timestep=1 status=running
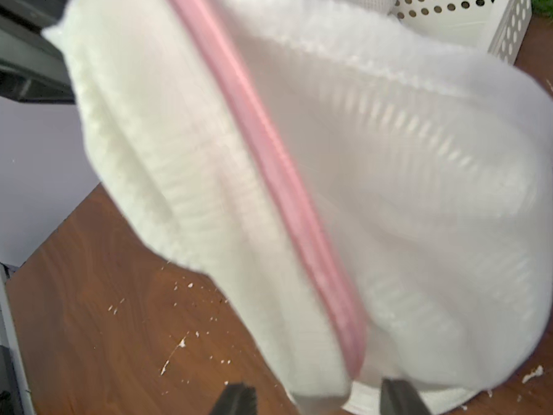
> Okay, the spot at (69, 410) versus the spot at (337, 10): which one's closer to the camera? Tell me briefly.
Closer: the spot at (337, 10)
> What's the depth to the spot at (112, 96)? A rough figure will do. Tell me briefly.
Looks like 3 in.
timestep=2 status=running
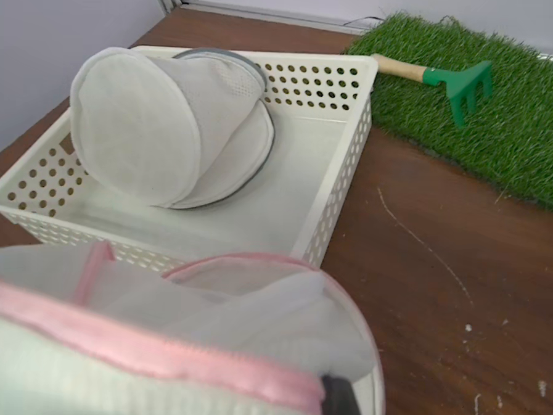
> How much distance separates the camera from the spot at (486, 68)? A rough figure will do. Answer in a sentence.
I'd estimate 17 in.
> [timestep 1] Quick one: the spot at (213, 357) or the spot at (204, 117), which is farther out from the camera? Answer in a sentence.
My answer is the spot at (213, 357).
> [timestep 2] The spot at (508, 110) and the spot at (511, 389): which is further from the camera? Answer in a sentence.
The spot at (508, 110), it's more distant.
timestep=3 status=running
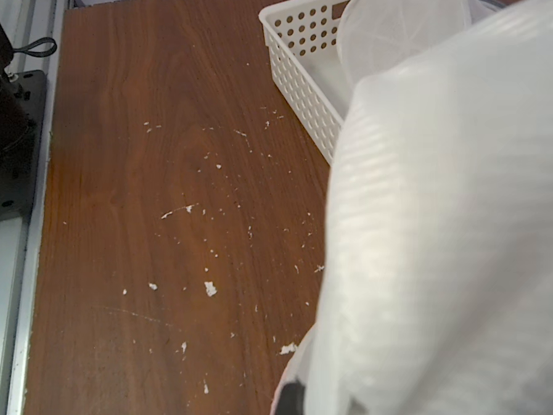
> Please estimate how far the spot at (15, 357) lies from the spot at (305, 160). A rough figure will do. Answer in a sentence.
The distance is about 12 in.
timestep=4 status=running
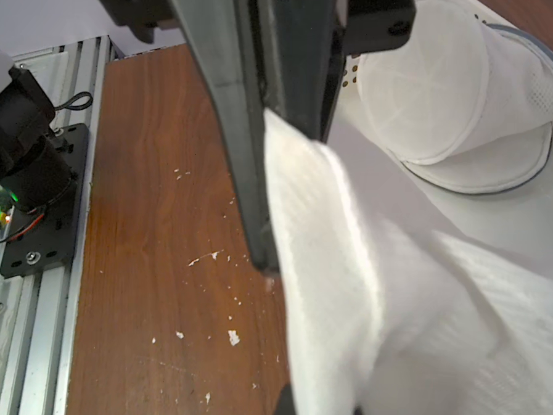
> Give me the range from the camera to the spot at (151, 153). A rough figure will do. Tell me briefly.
Somewhere near 21 in.
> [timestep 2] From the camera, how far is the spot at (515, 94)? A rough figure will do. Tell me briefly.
17 in.
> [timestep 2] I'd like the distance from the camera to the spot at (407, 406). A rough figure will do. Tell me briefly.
Looks like 12 in.
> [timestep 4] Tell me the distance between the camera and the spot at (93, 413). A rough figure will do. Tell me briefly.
Around 15 in.
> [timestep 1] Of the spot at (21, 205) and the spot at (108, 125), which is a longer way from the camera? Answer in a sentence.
The spot at (21, 205) is deeper.
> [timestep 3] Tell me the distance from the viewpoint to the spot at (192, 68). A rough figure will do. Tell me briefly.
Maybe 21 in.
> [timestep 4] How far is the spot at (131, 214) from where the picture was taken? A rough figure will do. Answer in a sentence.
It's 19 in away.
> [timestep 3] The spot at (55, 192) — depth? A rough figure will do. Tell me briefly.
17 in, roughly.
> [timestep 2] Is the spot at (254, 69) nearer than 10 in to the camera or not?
no
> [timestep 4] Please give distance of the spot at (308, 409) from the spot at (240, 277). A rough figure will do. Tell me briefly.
Straight line: 14 in.
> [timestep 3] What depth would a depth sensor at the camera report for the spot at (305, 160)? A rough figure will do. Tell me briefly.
Roughly 17 in.
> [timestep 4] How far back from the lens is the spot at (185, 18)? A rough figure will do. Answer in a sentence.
That's 3 in.
